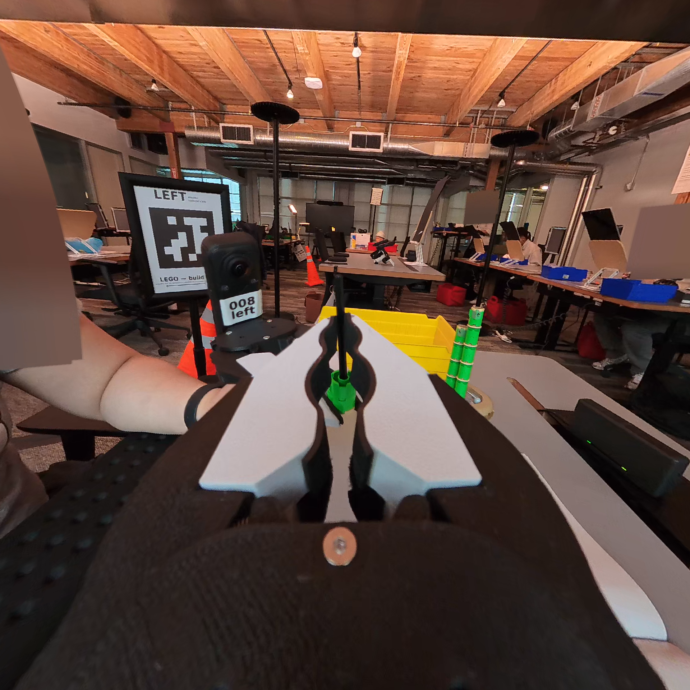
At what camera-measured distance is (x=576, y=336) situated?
10.821ft

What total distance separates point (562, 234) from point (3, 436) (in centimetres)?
461.8

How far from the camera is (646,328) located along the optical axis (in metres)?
1.962

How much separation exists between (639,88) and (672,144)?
88.03 inches

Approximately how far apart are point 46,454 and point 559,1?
402.5cm

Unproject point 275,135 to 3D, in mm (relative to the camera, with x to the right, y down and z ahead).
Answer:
(-611, -1850, 2559)

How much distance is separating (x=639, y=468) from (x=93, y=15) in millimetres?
4159

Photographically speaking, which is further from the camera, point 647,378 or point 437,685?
point 647,378

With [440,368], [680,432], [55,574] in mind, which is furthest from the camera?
[680,432]

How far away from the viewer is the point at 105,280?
6.584 ft

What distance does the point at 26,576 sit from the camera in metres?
0.208

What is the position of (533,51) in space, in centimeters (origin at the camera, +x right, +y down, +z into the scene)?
(258.9, -402.5, 397.6)

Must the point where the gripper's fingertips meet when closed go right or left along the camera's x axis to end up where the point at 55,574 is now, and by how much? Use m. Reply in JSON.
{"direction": "left", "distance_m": 0.209}

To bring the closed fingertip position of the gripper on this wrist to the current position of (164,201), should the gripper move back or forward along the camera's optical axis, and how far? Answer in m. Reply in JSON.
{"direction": "forward", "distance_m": 0.579}

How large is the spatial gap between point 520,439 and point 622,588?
20.4 cm

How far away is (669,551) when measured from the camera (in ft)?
0.916

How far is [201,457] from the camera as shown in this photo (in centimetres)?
7.0

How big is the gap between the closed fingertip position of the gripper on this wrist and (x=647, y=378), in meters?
2.591

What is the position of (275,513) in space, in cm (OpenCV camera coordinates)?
(-1.4, 3.4, 5.8)

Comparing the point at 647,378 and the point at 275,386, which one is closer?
the point at 275,386

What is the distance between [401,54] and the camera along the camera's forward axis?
3.658 meters

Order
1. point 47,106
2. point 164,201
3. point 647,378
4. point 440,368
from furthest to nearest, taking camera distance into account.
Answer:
point 47,106 > point 647,378 > point 164,201 > point 440,368

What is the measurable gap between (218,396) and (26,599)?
0.682 ft

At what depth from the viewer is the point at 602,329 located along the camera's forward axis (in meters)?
2.373

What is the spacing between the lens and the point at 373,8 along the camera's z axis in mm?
2096

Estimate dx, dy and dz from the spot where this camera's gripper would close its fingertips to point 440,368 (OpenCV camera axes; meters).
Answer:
(0.167, 0.053, 0.350)

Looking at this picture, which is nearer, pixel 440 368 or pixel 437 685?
pixel 437 685
